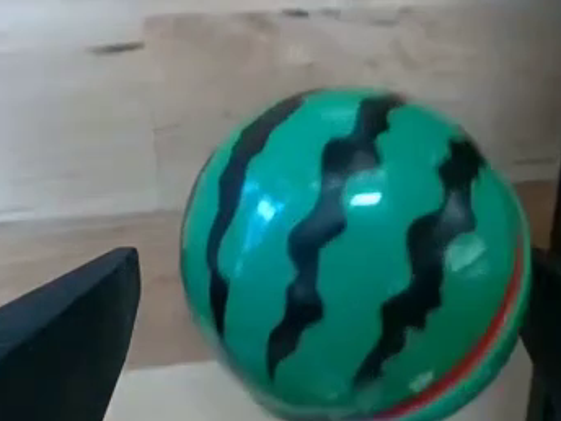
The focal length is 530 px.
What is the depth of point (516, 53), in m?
0.129
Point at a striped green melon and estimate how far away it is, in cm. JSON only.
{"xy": [357, 258], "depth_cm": 7.3}
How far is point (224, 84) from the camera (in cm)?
12.2
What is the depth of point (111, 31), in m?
0.114
